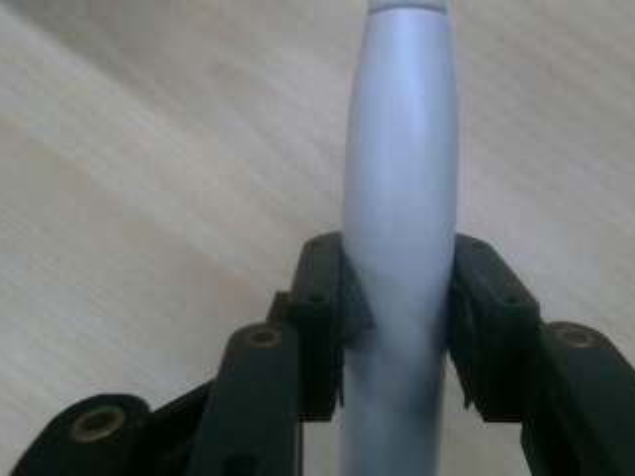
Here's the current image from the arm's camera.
Q1. Give a pixel on the table, and its distance along the optical axis in cm.
A1. <112, 179>, 18.1 cm

